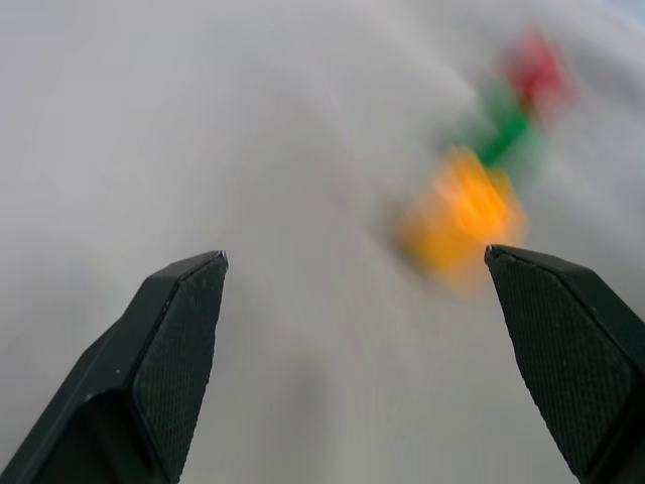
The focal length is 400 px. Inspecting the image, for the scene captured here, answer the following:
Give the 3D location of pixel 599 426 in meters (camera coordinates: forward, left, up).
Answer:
(0.062, -0.044, -0.029)

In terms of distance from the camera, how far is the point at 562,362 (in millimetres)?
70

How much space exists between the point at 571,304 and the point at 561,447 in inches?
1.03

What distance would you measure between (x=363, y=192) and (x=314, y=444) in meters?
0.126

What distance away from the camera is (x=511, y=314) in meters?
0.090

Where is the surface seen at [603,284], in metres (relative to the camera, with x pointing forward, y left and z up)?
(0.070, -0.050, -0.008)

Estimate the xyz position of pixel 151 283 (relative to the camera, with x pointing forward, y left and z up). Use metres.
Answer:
(0.074, 0.032, -0.008)

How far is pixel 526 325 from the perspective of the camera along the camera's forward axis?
0.271 feet

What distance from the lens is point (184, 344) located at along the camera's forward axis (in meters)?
0.072

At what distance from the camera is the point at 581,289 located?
0.070 m

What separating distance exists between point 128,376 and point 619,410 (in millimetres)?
72

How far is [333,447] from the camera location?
0.129 metres

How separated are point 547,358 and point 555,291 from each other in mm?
13

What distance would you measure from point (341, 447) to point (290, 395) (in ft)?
0.077

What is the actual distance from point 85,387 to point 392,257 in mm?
152

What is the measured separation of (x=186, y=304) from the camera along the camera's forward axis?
2.93 inches

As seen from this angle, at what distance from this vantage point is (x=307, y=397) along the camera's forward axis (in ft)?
0.452

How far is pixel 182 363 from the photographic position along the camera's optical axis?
0.071 m
